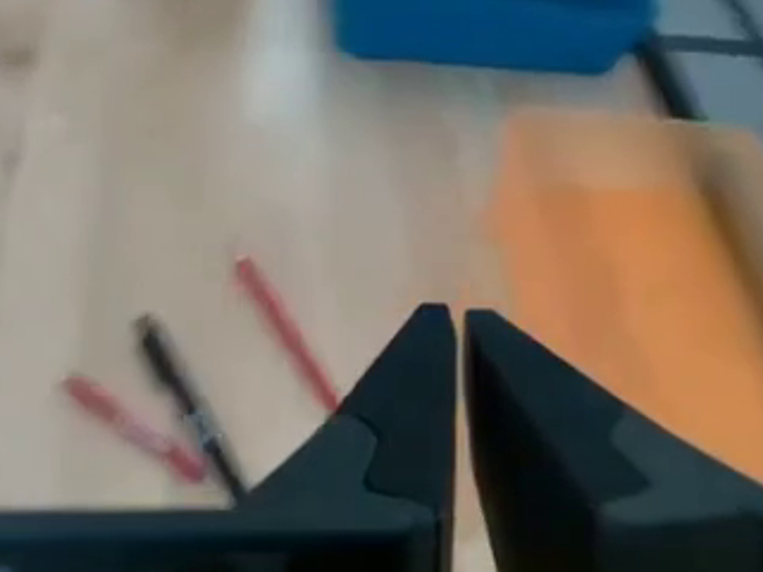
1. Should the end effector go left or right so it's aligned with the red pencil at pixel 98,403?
left
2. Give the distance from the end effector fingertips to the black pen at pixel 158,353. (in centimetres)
roughly 33.6 centimetres
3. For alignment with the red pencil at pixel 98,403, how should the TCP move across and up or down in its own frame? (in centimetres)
16.0 centimetres left; 17.4 centimetres down
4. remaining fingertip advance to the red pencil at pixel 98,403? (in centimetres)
roughly 23.4 centimetres
